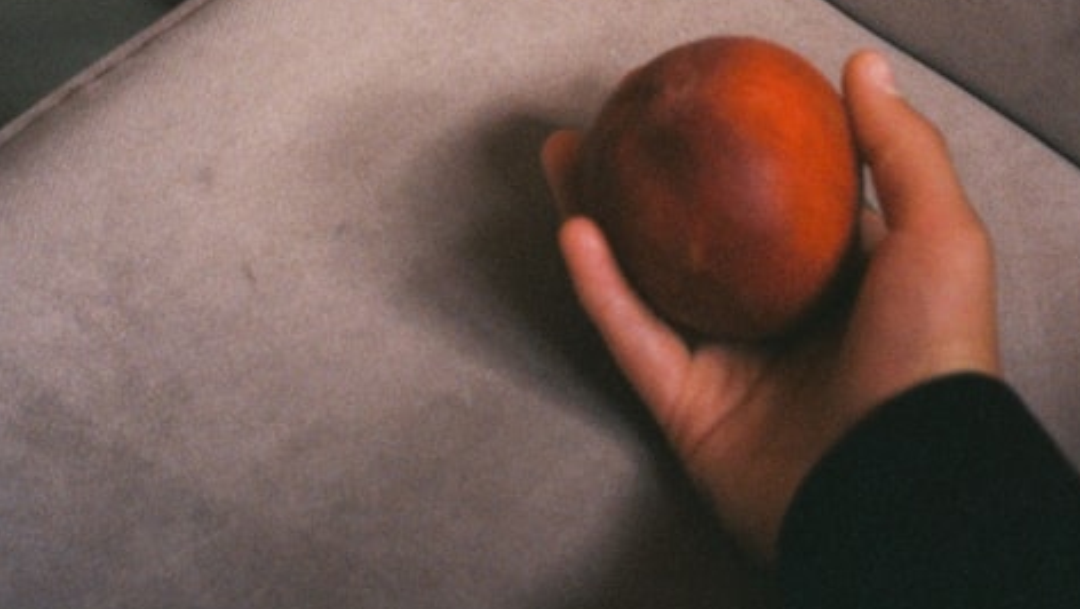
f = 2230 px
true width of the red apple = 70 millimeters.
